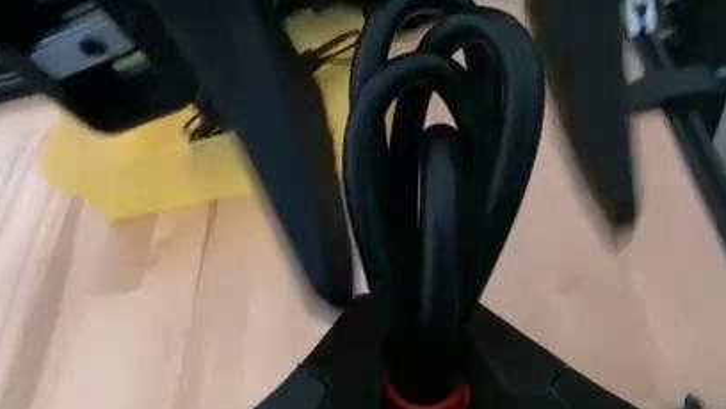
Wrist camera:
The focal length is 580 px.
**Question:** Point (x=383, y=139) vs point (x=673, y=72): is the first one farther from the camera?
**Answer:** No.

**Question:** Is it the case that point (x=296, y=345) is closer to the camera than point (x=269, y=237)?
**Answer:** Yes.

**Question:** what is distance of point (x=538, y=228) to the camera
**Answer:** 14.5 inches.

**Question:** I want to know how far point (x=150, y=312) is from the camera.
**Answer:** 16.0 inches.

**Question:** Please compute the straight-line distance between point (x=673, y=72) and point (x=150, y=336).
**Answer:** 16.3 inches.

